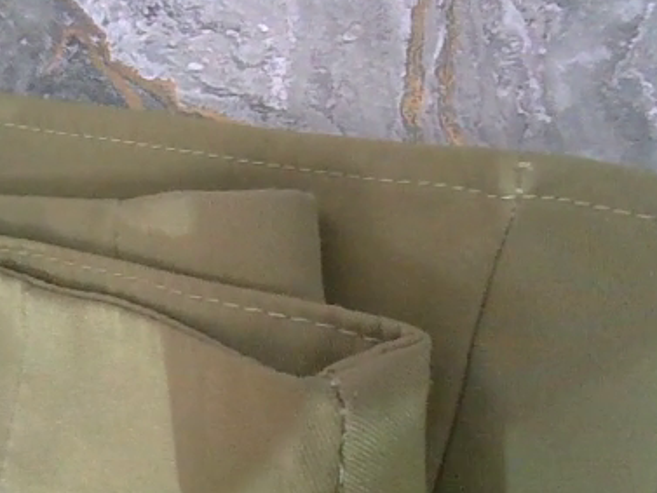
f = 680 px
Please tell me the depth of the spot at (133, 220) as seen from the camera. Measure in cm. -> 11.1 centimeters
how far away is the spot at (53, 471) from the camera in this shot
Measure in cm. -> 11.3 centimeters
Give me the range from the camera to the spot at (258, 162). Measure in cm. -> 12.4 centimeters
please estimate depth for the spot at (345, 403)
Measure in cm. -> 8.0 centimeters
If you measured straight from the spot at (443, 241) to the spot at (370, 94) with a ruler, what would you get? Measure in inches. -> 1.3 inches
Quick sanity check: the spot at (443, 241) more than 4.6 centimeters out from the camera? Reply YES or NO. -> YES
